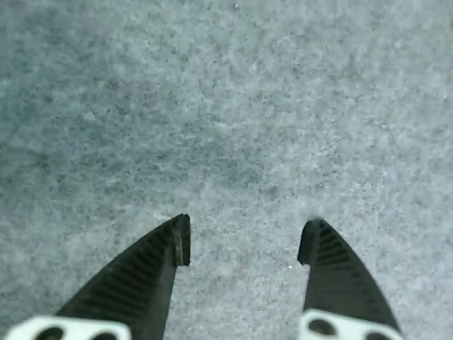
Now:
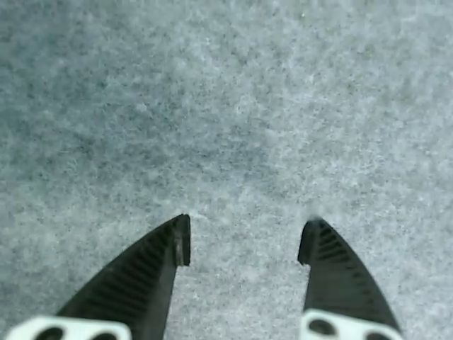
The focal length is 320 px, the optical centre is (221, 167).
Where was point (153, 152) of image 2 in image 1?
[110, 159]
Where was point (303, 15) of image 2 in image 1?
[238, 6]
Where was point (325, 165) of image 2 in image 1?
[282, 151]
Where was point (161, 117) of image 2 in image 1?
[112, 123]
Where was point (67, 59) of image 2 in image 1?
[12, 78]
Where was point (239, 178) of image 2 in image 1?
[199, 174]
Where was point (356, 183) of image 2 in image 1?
[316, 165]
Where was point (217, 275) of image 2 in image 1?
[191, 273]
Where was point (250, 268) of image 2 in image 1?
[223, 263]
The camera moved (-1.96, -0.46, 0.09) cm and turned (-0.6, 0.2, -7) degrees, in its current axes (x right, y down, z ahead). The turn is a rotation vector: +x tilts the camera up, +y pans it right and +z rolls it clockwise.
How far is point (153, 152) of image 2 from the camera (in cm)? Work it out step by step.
Match in image 1: (110, 159)
Lens distortion: small
With the camera's turn undone = (110, 159) rotated by (0.6, -0.2, 7) degrees = (111, 142)
Shift in x = 111 - 153 = -42 px
Pixels from centre = 111 - 221 = -110 px
Depth = (focal length · move right - pixels from centre · move ahead) / shift = (320 · (-1.96) - (-110) · 0.09) / (-42) = (-627.2 - (-9.9)) / (-42) = -617.3 / (-42) = 14.7 cm
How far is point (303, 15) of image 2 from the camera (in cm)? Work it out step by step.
Match in image 1: (238, 6)
Lens distortion: small
With the camera's turn undone = (238, 6) rotated by (0.6, -0.2, 7) degrees = (257, 5)
Shift in x = 257 - 303 = -46 px
Pixels from centre = 257 - 221 = 36 px
Depth = (focal length · move right - pixels from centre · move ahead) / shift = (320 · (-1.96) - 36 · 0.09) / (-46) = (-627.2 - 3.24) / (-46) = -630.44 / (-46) = 13.7 cm
